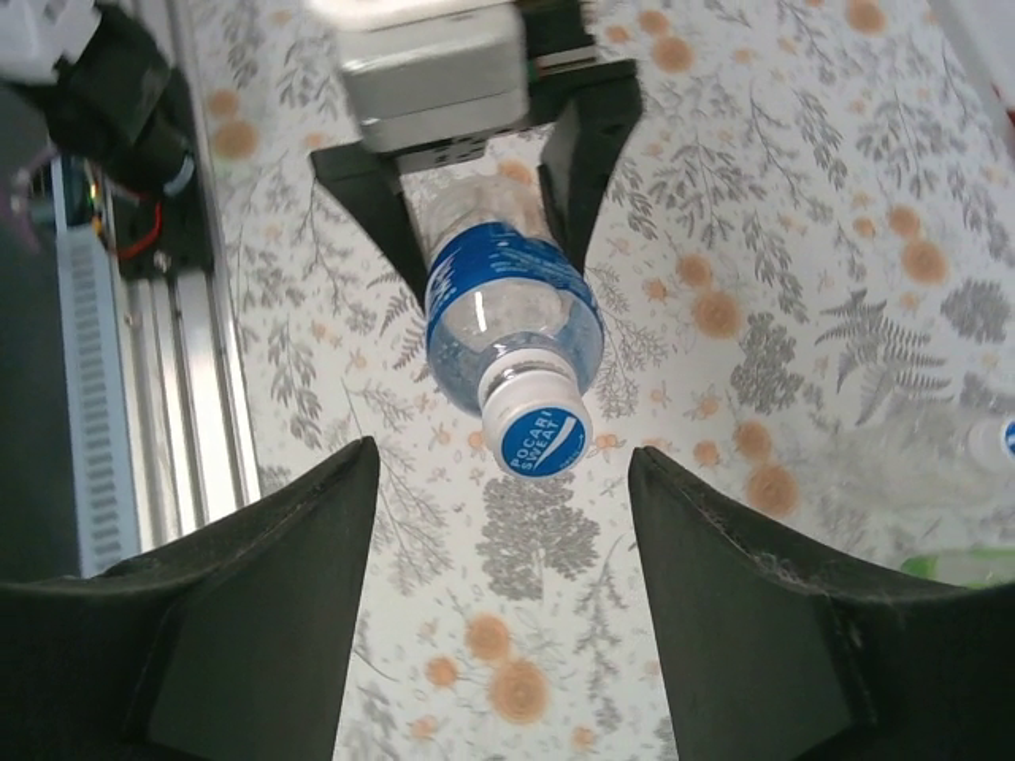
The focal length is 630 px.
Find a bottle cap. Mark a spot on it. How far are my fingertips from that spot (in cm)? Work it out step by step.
Where the fingertips would meet: pixel (503, 458), depth ~ 14.9 cm
Bottle cap: pixel (992, 436), depth ~ 33.5 cm
Ahead = object depth - fingertip depth = 33.5 - 14.9 = 18.6 cm
Right of the fingertips ~ 26.3 cm
Down from the fingertips ~ 1.3 cm
Distance = sqrt(ahead**2 + right**2 + down**2) = sqrt(18.6**2 + 26.3**2 + 1.3**2) = 32.2 cm
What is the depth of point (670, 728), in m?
0.426
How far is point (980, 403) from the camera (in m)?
0.503
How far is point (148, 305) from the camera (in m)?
0.490
